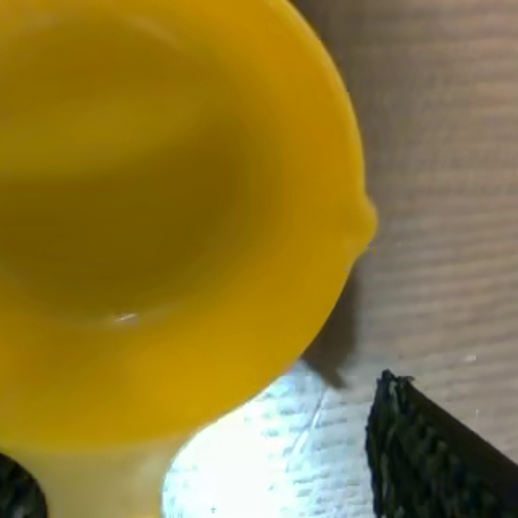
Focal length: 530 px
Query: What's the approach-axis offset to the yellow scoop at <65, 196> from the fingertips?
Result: 1.0 centimetres
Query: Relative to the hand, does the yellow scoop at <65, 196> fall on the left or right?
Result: left
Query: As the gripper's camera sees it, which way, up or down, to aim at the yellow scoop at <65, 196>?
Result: up
